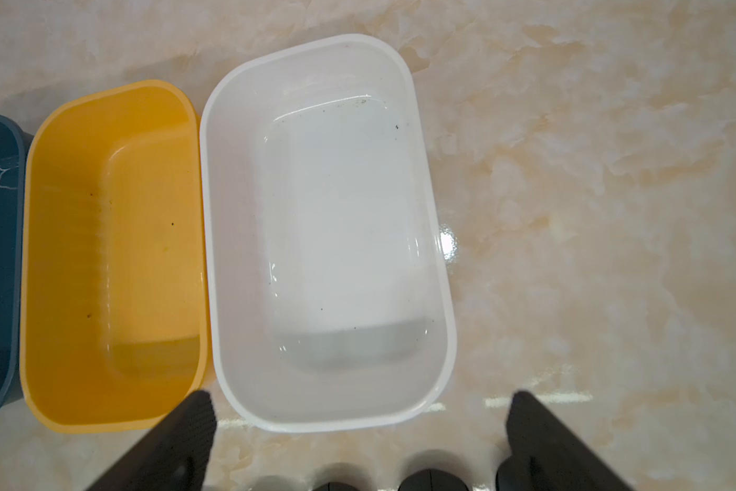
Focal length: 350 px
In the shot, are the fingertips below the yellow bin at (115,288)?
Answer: Yes.
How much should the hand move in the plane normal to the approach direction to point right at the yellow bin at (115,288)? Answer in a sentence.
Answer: The sideways and vertical offset from the gripper's axis to the yellow bin at (115,288) is 23.6 centimetres to the left and 11.9 centimetres down.
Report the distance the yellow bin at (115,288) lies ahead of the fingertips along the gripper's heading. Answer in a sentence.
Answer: Depth-wise, along the approach, the yellow bin at (115,288) lies in front of the fingers by 20.6 centimetres.
